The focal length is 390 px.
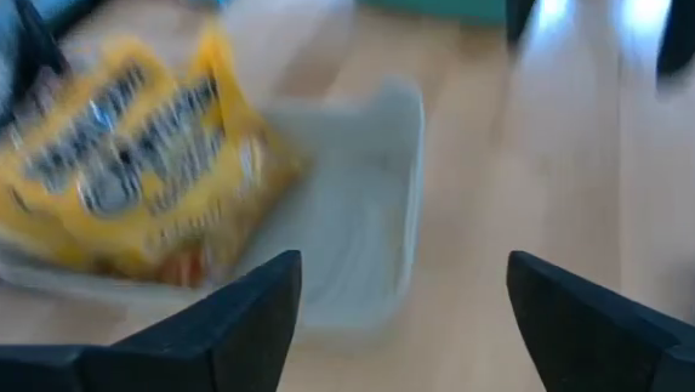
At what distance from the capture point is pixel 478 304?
23.0 cm

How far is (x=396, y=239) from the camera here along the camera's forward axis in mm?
257

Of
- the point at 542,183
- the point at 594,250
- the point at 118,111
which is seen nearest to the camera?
the point at 118,111

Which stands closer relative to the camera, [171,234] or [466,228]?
[171,234]

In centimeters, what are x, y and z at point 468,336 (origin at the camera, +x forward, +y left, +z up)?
(22.1, -6.9, -8.0)

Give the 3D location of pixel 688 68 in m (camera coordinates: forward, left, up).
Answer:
(0.127, -0.117, 0.044)

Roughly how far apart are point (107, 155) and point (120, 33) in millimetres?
307

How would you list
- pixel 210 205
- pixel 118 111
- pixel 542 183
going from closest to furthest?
pixel 118 111
pixel 210 205
pixel 542 183

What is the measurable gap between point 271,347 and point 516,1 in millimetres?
142

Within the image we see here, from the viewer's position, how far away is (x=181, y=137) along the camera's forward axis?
19.9 centimetres

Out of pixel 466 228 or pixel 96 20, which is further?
pixel 96 20

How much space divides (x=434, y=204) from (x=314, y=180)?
88 millimetres

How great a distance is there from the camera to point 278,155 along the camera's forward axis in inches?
10.07

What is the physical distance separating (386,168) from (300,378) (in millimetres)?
149

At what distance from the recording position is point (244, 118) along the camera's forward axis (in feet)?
0.745

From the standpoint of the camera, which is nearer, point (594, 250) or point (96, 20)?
point (594, 250)

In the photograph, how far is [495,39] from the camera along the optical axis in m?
0.360

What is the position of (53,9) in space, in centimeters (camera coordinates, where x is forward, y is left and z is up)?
(41.6, 30.2, 19.3)

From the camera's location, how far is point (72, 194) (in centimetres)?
17.3

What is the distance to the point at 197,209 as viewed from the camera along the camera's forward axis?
0.208 m

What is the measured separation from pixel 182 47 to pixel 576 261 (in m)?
0.390

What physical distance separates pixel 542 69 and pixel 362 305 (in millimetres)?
257

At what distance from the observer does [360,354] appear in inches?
8.70
